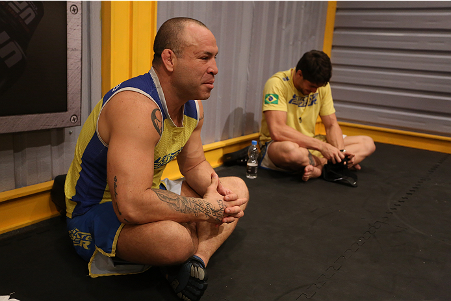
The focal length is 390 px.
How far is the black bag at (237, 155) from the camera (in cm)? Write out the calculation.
Edges: (223, 164), (249, 146)
Physical size: about 29.1 cm
Apparent size = sqrt((249 - 223)^2 + (164 - 146)^2) = 32 px
Distance from the camera = focal length * physical size / apparent size = 390 * 29.1 / 32 = 354.7 cm
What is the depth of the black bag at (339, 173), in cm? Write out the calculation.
Edges: (322, 176), (357, 176)
Physical size: about 28.6 cm
Apparent size = 357 - 322 = 35 px
Distance from the camera = focal length * physical size / apparent size = 390 * 28.6 / 35 = 318.7 cm
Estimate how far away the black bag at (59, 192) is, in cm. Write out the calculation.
Edges: (62, 174), (62, 216)
Physical size: about 23.4 cm
Apparent size = 216 - 174 = 42 px
Distance from the camera = focal length * physical size / apparent size = 390 * 23.4 / 42 = 217.3 cm
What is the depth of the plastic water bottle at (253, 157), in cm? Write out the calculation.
Edges: (254, 140), (251, 178)
Physical size: about 32.6 cm
Apparent size = sqrt((254 - 251)^2 + (178 - 140)^2) = 38 px
Distance from the camera = focal length * physical size / apparent size = 390 * 32.6 / 38 = 334.6 cm
